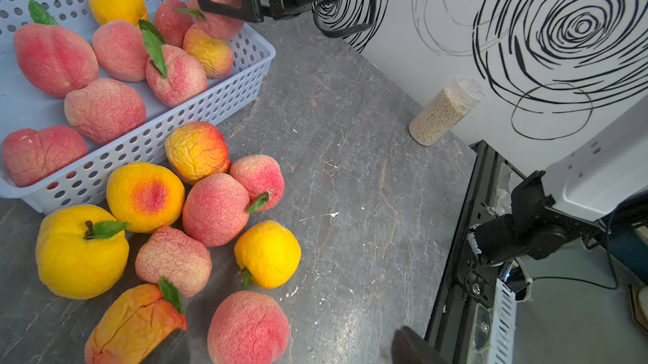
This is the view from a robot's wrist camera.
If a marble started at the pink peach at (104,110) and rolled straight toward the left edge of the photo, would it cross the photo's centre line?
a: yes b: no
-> b
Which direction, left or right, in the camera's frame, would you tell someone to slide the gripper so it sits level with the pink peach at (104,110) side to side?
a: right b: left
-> b
